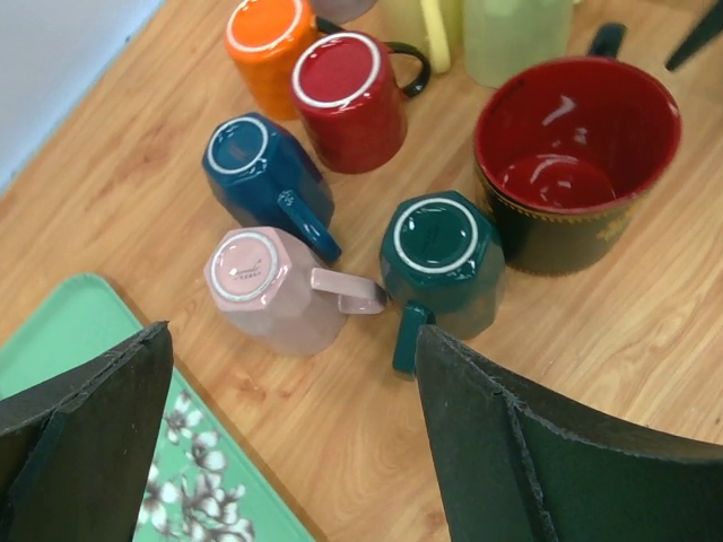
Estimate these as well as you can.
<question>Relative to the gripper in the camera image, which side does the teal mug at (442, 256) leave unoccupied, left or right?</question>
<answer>Left.</answer>
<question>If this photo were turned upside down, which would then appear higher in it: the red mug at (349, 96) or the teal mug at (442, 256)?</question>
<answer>The teal mug.</answer>
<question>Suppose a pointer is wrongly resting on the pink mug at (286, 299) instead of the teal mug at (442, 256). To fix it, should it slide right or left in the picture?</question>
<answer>Right.</answer>
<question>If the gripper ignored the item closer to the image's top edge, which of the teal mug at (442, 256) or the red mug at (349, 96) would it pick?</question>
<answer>The teal mug.</answer>
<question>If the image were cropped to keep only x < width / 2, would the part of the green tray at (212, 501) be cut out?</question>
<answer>No.</answer>
